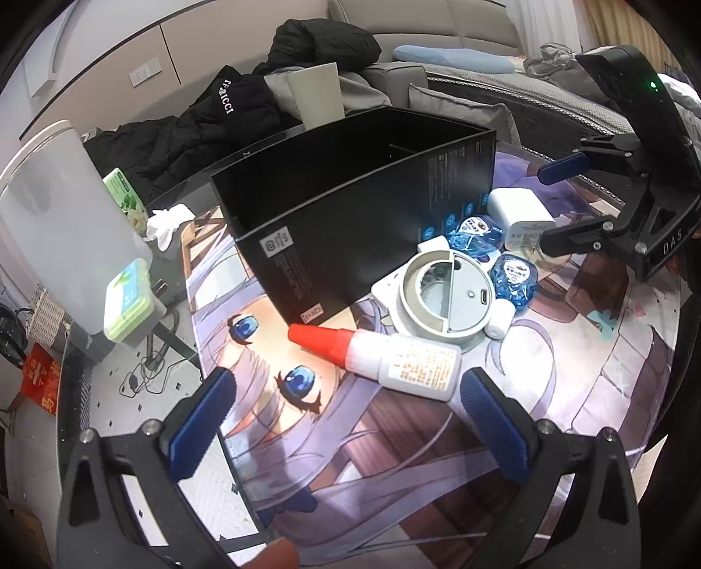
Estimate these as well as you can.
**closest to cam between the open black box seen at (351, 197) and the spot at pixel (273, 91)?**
The open black box seen at (351, 197).

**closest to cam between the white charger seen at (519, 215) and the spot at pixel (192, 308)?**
The white charger seen at (519, 215).

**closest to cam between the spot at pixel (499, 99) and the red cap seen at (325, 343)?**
The red cap seen at (325, 343).

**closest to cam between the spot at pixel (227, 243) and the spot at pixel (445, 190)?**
The spot at pixel (445, 190).

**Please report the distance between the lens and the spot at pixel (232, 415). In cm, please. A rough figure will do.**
13cm.

